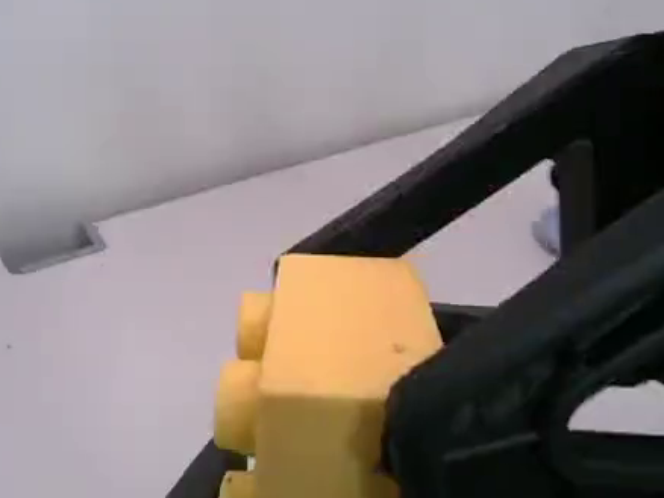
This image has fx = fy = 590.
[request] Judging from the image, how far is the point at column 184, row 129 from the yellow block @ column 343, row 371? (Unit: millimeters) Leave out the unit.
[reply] 447
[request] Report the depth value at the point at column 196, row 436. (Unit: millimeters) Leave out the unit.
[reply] 320
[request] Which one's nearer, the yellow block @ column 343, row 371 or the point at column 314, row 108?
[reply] yellow block @ column 343, row 371
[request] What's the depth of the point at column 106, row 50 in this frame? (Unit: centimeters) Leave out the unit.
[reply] 40
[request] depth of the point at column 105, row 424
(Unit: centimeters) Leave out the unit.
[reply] 31
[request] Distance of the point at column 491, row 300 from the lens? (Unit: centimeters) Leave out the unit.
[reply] 46
